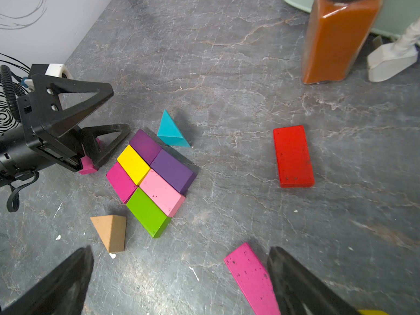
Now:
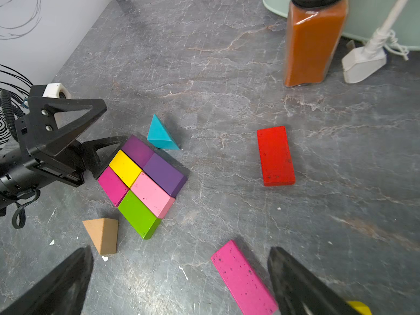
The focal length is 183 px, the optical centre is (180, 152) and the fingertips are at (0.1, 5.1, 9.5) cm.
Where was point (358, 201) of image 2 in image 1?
[381, 207]
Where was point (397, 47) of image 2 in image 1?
out of view
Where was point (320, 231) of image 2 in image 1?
[340, 236]
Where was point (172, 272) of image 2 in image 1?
[182, 272]
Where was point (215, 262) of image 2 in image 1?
[229, 264]
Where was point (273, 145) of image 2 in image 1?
[291, 145]
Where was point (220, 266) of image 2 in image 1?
[233, 268]
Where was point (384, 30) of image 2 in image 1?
[419, 26]
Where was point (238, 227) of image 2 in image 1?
[252, 229]
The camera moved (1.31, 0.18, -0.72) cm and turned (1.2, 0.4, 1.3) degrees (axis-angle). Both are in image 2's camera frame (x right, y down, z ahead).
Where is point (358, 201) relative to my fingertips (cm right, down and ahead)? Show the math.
In image 1: (381, 207)
Lens distortion: small
With the camera's turn undone = (381, 207) rotated by (-1.2, -0.4, -1.3) degrees = (381, 206)
Disparity in x = 381 - 358 = 23 px
Pixels from centre = 381 - 180 = 201 px
Depth = (focal length * move right - pixels from centre * move ahead) / disparity = (183 * 1.31 - 201 * (-0.72)) / 23 = (239.73 - (-144.72)) / 23 = 384.45 / 23 = 16.7 cm
Right of the camera ~ 16.4 cm
Down from the camera ~ 4.3 cm
From the fingertips = (right, down, depth) - fingertips = (16.4, 4.3, 16.7) - (0.1, 5.1, 9.5) = (16.3, -0.8, 7.2) cm
Between the fingers? no
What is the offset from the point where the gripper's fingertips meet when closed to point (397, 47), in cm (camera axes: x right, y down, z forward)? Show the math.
In image 1: out of view, so can't triangulate
Estimated depth ~ 17.0 cm
Right of the camera ~ 20.3 cm
Down from the camera ~ -9.1 cm
From the fingertips = (right, down, depth) - fingertips = (20.3, -9.1, 17.0) - (0.1, 5.1, 9.5) = (20.2, -14.2, 7.5) cm
Between the fingers? no
